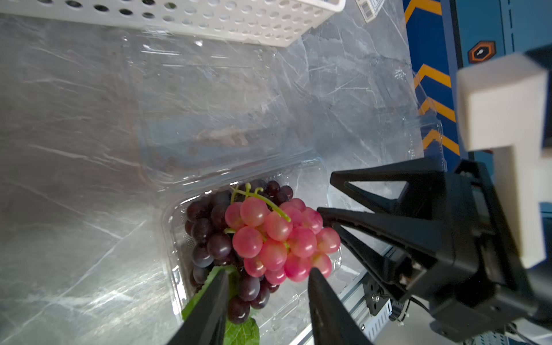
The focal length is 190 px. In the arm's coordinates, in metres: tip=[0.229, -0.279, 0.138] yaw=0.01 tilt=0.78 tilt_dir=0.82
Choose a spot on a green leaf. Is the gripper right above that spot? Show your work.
Green leaf: pixel (240, 334)
Spot straight below the gripper: (237, 255)
Gap right in the picture ≈ 0.017 m
Gap up in the picture ≈ -0.069 m
Picture right, in the arm's axes = (cos(yaw), sin(yaw)) = (cos(0.01), sin(0.01)) = (1.000, 0.010)
Picture up, in the arm's axes = (-sin(yaw), cos(yaw)) = (-0.010, 1.000)
Move = gap right * picture right + gap up * picture up = 0.017 * (1.000, 0.010) + (-0.069) * (-0.010, 1.000) = (0.018, -0.069) m
Goal = tip + move = (0.229, -0.279) + (0.018, -0.069) = (0.247, -0.348) m
Distance to move = sqrt(0.018^2 + (-0.069)^2) = 0.071 m
Lined up (within 0.02 m)? 0.071 >= 0.02, so no
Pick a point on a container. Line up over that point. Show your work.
Container: pixel (231, 120)
Spot straight below the gripper: (237, 255)
Gap right in the picture ≈ 0.028 m (measured parallel to the ground, though from here the point appears left of the landing spot)
Gap up in the picture ≈ 0.111 m
Picture right, in the arm's axes = (cos(yaw), sin(yaw)) = (cos(0.01), sin(0.01)) = (1.000, 0.010)
Picture up, in the arm's axes = (-sin(yaw), cos(yaw)) = (-0.010, 1.000)
Move = gap right * picture right + gap up * picture up = 0.028 * (1.000, 0.010) + 0.111 * (-0.010, 1.000) = (0.027, 0.111) m
Goal = tip + move = (0.229, -0.279) + (0.027, 0.111) = (0.256, -0.168) m
Distance to move = sqrt(0.027^2 + 0.111^2) = 0.114 m
Lined up before moving (within 0.02 m)? 0.114 >= 0.02, so no
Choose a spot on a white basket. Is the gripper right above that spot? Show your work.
White basket: pixel (263, 22)
Spot straight below the gripper: (237, 255)
Gap right in the picture ≈ 0.043 m
Gap up in the picture ≈ 0.194 m
Picture right, in the arm's axes = (cos(yaw), sin(yaw)) = (cos(0.01), sin(0.01)) = (1.000, 0.010)
Picture up, in the arm's axes = (-sin(yaw), cos(yaw)) = (-0.010, 1.000)
Move = gap right * picture right + gap up * picture up = 0.043 * (1.000, 0.010) + 0.194 * (-0.010, 1.000) = (0.041, 0.194) m
Goal = tip + move = (0.229, -0.279) + (0.041, 0.194) = (0.270, -0.085) m
Distance to move = sqrt(0.041^2 + 0.194^2) = 0.198 m
Lined up (within 0.02 m)? 0.198 >= 0.02, so no
